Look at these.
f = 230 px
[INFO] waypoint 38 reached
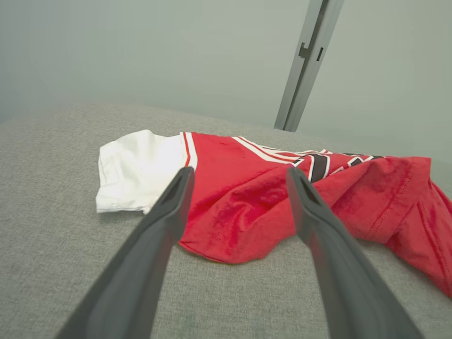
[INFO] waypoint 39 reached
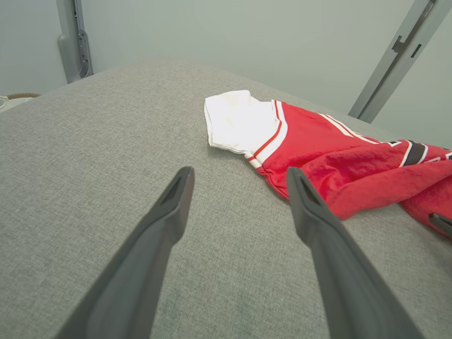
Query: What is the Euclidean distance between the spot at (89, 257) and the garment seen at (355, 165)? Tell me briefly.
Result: It's about 247 millimetres.
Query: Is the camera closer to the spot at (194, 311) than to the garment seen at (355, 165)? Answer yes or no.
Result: yes
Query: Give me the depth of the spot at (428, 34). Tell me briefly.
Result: Depth: 519 millimetres.
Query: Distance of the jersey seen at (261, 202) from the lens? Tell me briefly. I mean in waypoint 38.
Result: I'd say 221 millimetres.
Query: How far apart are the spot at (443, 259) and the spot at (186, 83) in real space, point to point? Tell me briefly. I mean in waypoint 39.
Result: approx 391 millimetres
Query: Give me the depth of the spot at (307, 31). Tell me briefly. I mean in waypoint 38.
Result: Depth: 584 millimetres.
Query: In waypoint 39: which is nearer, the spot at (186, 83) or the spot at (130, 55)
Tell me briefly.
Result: The spot at (186, 83) is closer.
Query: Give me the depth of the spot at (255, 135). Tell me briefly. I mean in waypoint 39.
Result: Its depth is about 261 millimetres.
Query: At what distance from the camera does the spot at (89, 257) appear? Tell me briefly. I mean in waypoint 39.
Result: I'd estimate 165 millimetres.
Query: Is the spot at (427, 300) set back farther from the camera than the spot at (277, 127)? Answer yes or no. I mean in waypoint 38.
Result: no
